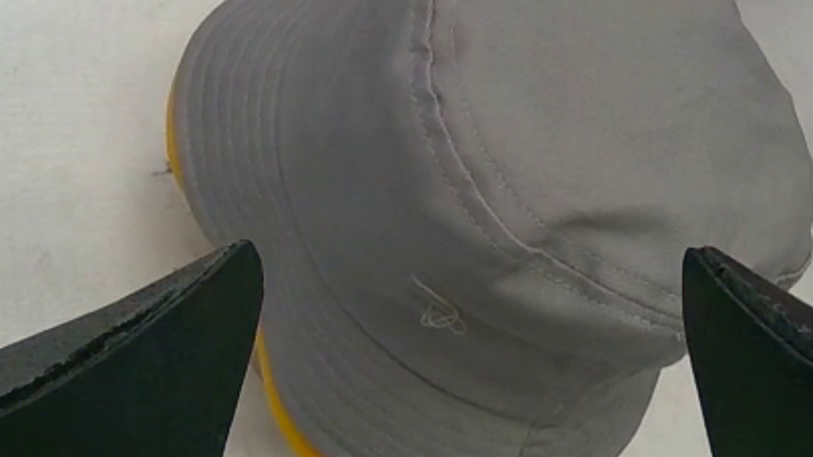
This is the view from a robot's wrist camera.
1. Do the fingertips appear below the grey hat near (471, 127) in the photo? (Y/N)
Y.
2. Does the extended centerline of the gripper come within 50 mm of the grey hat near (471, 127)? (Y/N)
Y.
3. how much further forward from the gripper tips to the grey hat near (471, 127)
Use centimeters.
5.3 cm.
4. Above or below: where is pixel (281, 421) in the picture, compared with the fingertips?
Below.
